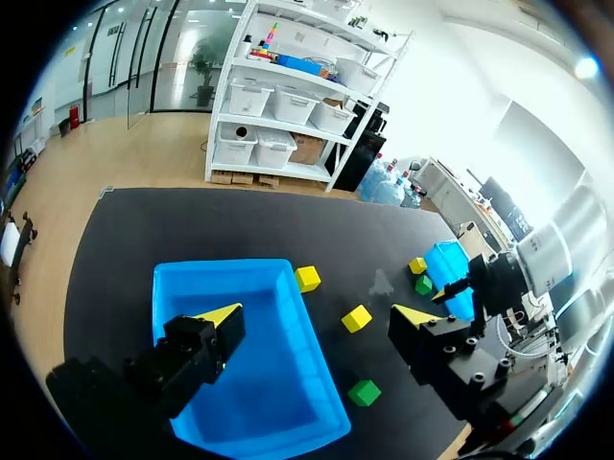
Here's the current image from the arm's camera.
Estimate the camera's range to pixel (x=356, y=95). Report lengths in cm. 121.3 centimetres.
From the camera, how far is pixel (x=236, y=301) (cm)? 25.5 centimetres.
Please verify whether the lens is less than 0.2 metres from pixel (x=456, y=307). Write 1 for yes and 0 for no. 0
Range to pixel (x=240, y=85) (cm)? 94.0 centimetres.
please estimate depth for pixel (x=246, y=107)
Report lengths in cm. 108.0 centimetres.
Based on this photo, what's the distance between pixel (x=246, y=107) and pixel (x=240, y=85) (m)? 0.169 metres.
